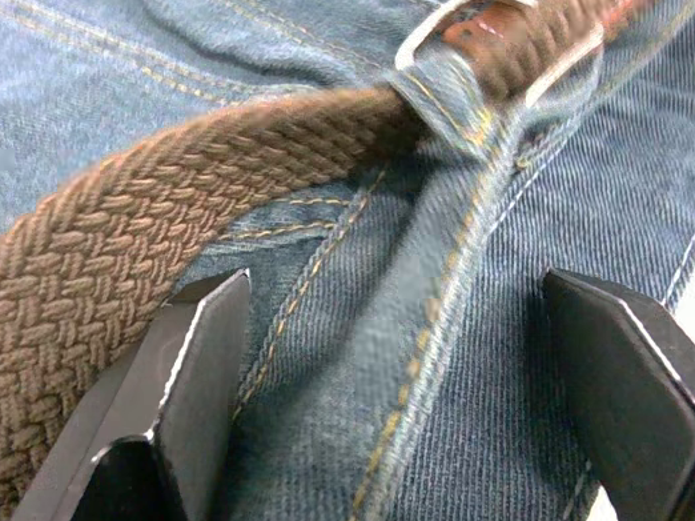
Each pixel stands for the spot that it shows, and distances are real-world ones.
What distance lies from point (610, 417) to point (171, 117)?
110 millimetres

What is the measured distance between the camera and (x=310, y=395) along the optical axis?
8.7 centimetres

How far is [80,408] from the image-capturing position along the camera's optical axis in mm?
62

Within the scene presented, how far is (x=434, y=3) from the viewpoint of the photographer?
0.456 feet

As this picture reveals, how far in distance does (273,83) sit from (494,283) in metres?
0.073

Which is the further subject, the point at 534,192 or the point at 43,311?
the point at 534,192

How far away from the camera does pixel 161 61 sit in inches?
5.24

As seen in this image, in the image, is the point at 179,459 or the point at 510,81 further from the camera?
the point at 510,81

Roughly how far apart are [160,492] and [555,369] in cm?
6.8

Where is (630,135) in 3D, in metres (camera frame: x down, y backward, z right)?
(-0.029, -0.120, 0.066)

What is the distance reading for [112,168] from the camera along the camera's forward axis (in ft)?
0.270

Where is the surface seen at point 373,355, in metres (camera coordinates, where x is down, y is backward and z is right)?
(0.015, -0.086, 0.004)

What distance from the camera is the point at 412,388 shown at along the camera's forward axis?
81mm

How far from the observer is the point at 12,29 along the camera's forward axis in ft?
0.458

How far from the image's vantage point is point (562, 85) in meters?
0.118

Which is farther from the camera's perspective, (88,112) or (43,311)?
(88,112)

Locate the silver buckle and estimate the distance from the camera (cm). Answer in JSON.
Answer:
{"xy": [494, 28], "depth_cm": 11.3}
